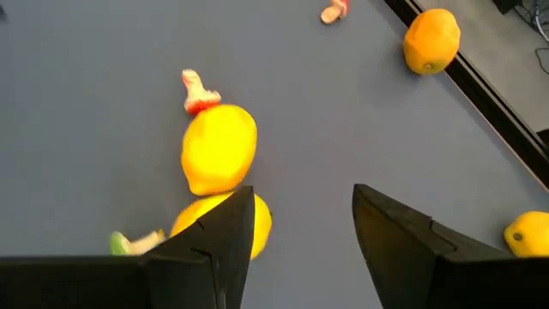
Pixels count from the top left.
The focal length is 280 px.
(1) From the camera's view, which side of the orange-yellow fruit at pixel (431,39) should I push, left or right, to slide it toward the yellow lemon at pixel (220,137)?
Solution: Right
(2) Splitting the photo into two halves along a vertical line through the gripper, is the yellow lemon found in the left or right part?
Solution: Left
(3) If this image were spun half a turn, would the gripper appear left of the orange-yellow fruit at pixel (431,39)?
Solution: No
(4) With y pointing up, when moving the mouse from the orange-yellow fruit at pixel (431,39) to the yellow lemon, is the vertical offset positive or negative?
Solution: Negative
